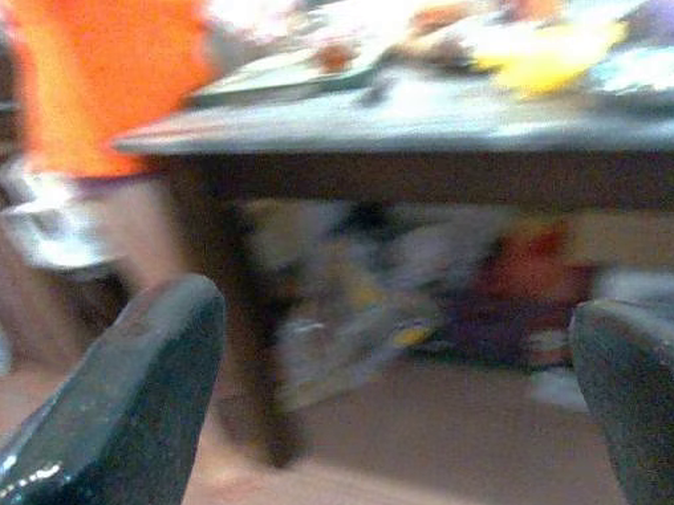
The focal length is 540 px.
Input: In the actual world, the point at <366, 56> is how far from the point at <165, 243> in meters? Roughly is fine. Digits only.
Output: 0.45
Input: In the actual world, the point at <382, 48> is how far from the point at <92, 257> in meters? Roughly is fine. Digits only.
Output: 0.68
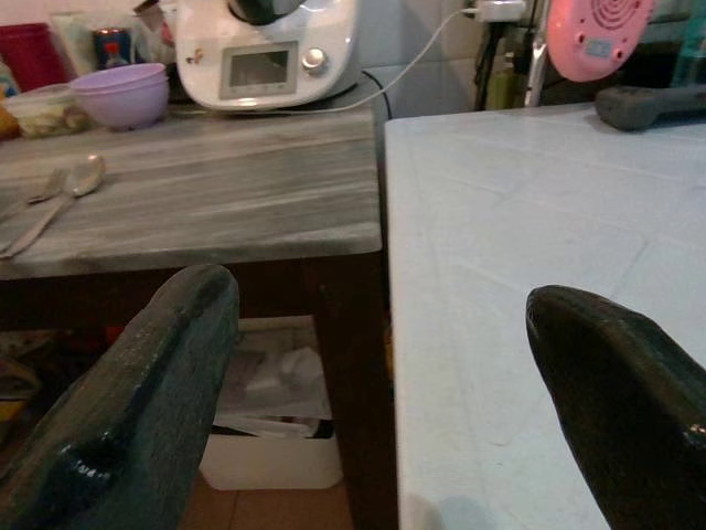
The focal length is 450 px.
Input: In the actual world, the point at <643, 248> is how far from the point at <642, 371> in meters? Roughly is fine. Digits only.
Output: 0.25
Input: In the actual world, the point at <461, 149> is how far from the point at <316, 210> in meters? Roughly is fine. Digits only.
Output: 0.19
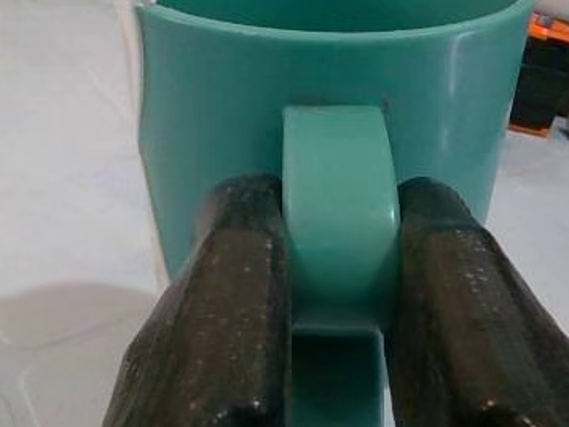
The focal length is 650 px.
Input: In the actual world, the point at <222, 244> is how far from the point at <142, 397> in meters? Roughly is fine. Digits only.
Output: 0.02
Input: In the actual world, the point at <427, 160> is how far from the point at <169, 198> in meters? Roughly is fine. Digits only.
Output: 0.05
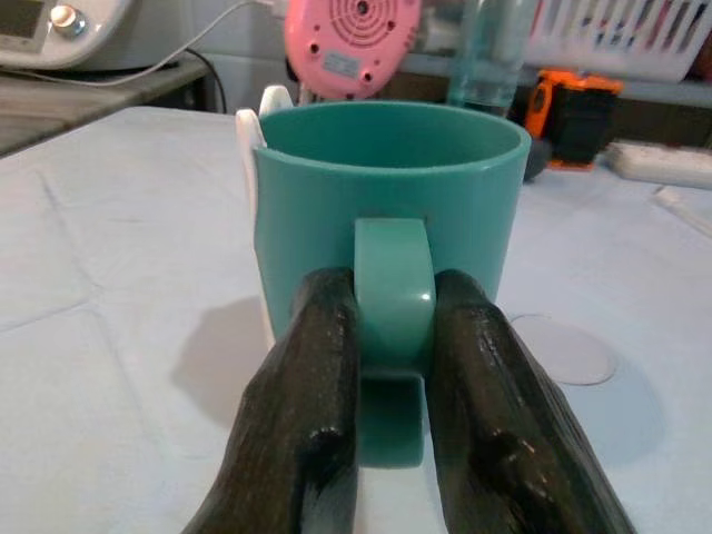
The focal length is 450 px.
Input: In the actual world, the point at <21, 498> is how far from the point at <401, 517> in meters? Roughly is fine. Digits only.
Output: 0.11
Input: In the actual world, the point at <464, 116> is how far from the point at <626, 488> in meters? Roughly is fine. Digits only.
Output: 0.14
